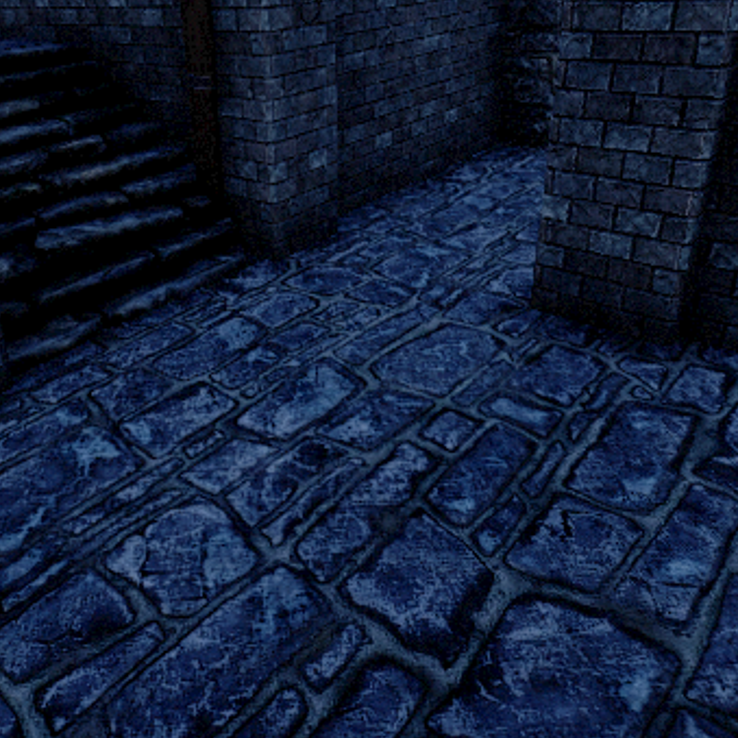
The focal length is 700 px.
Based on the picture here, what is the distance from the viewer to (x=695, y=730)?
9.67 feet

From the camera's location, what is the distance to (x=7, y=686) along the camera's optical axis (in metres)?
2.80

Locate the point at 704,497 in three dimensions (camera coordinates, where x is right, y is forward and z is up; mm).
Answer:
(1624, 4001, -596)

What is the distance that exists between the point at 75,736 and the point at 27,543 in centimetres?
108

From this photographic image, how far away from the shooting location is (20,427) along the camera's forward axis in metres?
4.18

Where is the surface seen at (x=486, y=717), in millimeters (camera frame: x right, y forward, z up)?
(388, 2904, -1253)

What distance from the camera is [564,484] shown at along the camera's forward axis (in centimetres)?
402

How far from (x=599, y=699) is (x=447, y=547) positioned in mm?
851

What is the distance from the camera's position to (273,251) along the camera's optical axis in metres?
6.43

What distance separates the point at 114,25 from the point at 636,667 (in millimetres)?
6971

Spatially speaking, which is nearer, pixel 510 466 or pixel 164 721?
pixel 164 721

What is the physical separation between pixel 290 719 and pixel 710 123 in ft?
13.2

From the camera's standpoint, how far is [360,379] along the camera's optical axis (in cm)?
480

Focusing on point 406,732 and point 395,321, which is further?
point 395,321

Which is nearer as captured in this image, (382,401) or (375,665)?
(375,665)

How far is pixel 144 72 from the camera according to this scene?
667 cm

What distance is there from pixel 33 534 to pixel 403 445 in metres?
2.08

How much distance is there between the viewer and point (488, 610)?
331cm

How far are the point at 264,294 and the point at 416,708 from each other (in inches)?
145

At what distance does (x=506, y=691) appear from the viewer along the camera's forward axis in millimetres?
3000

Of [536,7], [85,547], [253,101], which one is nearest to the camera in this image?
[85,547]

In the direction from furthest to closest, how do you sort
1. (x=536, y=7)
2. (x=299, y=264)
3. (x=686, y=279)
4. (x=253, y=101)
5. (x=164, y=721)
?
(x=536, y=7) > (x=299, y=264) > (x=253, y=101) > (x=686, y=279) > (x=164, y=721)

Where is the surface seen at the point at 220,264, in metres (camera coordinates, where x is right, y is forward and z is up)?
(-1.37, 6.10, 0.96)
